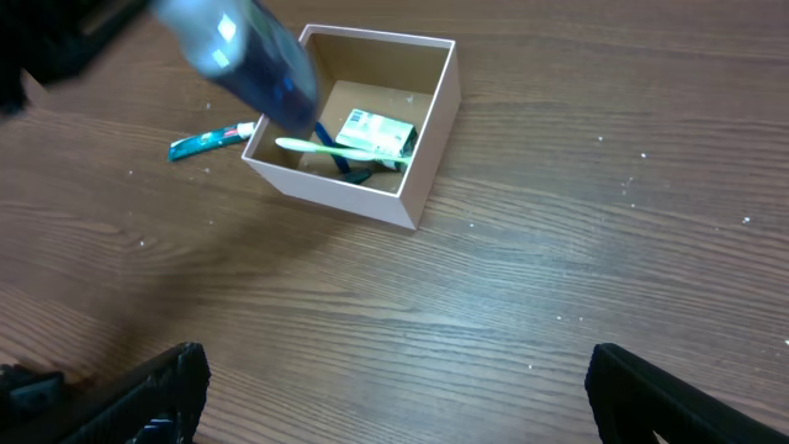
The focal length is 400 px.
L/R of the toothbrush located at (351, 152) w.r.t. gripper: left
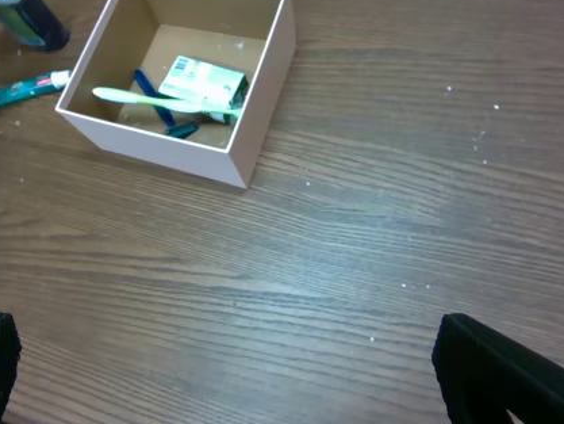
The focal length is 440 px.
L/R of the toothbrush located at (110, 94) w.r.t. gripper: left
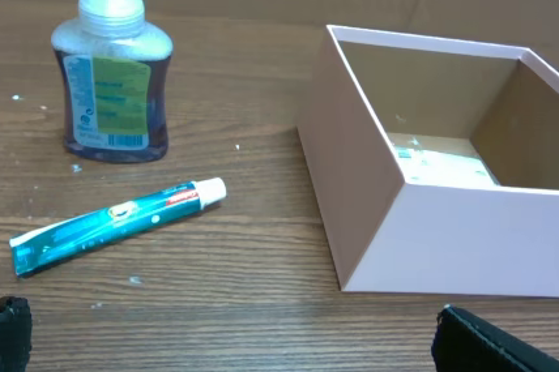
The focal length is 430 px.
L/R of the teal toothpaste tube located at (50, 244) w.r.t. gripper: left
